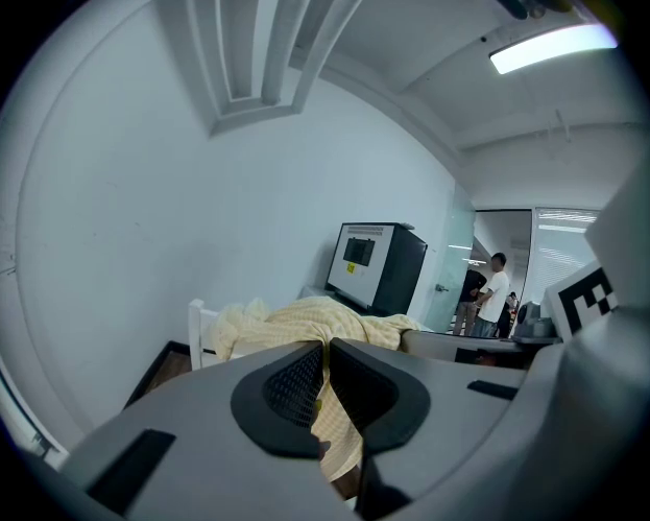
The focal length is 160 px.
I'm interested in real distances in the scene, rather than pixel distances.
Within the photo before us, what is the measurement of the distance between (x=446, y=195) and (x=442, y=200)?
0.409 feet

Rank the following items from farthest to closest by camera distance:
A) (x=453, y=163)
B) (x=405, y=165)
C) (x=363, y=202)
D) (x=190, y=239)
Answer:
1. (x=453, y=163)
2. (x=405, y=165)
3. (x=363, y=202)
4. (x=190, y=239)

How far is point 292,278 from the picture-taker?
1.10 meters

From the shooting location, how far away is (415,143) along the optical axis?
1.39m

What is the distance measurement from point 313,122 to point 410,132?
3.831 ft

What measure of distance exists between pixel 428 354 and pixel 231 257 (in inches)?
42.76

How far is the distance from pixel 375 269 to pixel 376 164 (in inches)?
40.79

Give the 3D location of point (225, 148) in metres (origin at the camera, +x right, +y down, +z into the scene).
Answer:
(-0.666, -0.754, 0.825)

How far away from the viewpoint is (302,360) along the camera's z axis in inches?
3.14

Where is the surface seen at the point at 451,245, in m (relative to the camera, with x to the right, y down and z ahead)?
(1.680, -0.196, 1.766)

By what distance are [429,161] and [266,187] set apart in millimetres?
1848

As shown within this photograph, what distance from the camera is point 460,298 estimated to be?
193.9 centimetres

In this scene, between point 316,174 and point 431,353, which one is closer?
point 431,353

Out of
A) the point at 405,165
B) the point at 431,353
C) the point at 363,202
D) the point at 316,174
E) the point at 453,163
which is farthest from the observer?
the point at 453,163

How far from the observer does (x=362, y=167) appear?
118.1 cm

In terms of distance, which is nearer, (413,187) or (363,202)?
(363,202)

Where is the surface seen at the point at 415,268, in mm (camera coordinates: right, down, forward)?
(528, 49, 841)

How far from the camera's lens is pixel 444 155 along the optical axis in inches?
64.19

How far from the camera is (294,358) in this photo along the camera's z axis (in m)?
0.08

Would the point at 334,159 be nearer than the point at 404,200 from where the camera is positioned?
Yes

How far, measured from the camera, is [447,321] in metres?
1.95

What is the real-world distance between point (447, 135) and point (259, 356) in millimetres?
3165

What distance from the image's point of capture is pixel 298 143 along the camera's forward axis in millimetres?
986
